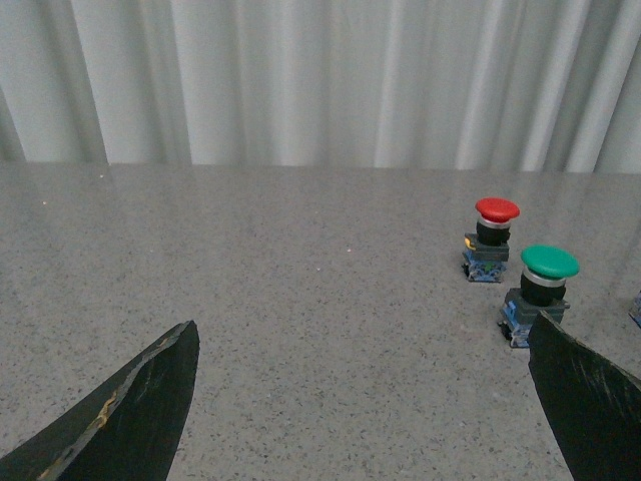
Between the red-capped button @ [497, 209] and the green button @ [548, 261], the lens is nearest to the green button.
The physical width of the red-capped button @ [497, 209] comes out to four centimetres.
